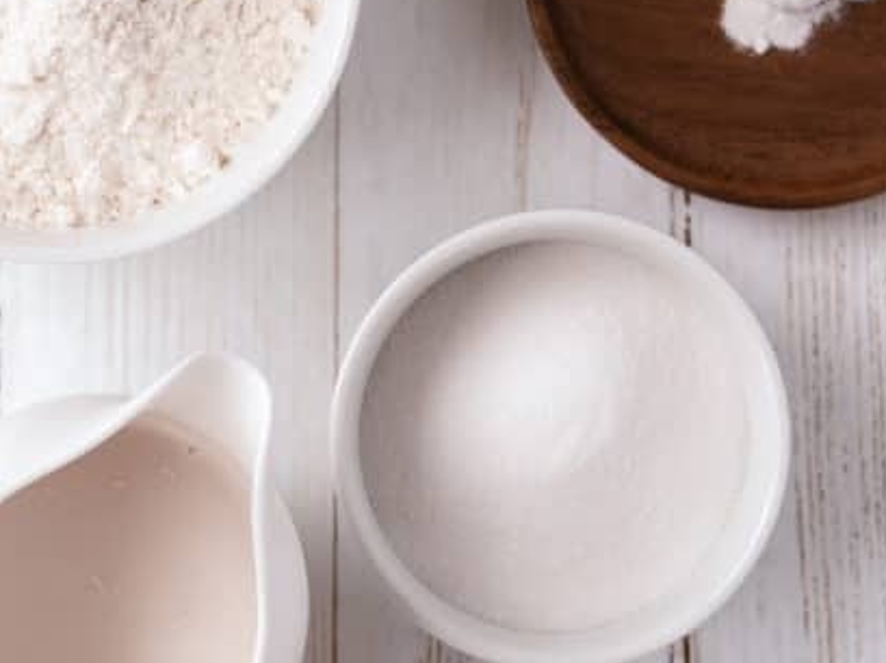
**Question:** How far is the bowl of sugar @ (x=562, y=440) from where the picture was taken, in centimeters? Round it.
**Answer:** 70 centimeters

**Question:** Tell me how wide the bowl of sugar @ (x=562, y=440) is. Measure in centimeters. Round it.
**Answer:** 11 centimeters

